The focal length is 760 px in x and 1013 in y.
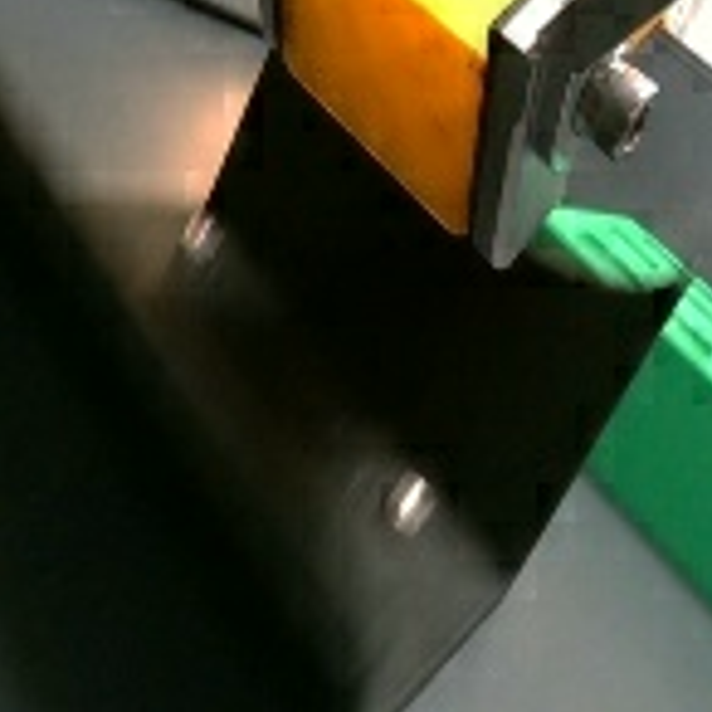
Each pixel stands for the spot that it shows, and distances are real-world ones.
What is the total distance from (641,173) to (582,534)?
0.387 metres

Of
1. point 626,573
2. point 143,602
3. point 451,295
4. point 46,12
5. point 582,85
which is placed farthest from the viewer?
point 46,12

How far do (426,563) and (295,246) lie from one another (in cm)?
7.7

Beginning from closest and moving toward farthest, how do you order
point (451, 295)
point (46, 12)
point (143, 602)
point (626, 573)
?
1. point (143, 602)
2. point (451, 295)
3. point (626, 573)
4. point (46, 12)

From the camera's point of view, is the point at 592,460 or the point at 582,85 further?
the point at 592,460

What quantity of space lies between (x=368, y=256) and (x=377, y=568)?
6.6 centimetres

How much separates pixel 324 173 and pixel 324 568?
0.088 metres

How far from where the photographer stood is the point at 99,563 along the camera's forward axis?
0.425 feet

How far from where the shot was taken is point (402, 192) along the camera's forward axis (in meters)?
0.194

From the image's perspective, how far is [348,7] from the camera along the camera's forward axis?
12.8 cm

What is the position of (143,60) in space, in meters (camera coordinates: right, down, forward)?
(-0.088, -0.092, 0.308)

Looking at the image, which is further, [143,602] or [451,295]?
[451,295]

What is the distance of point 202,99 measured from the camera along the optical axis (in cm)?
31.8

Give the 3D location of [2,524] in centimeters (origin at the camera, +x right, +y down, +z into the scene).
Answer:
(-5.6, 2.0, 12.3)

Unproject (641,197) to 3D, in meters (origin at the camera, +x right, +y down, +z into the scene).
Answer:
(0.219, -0.091, 0.573)

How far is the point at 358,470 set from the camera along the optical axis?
18.0 centimetres

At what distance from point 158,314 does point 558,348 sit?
0.092 meters

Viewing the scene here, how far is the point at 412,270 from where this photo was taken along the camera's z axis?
0.194 m

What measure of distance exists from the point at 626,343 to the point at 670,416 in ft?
0.380

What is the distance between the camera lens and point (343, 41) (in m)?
0.133

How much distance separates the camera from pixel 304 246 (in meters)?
0.210

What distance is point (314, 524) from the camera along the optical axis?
0.157 meters
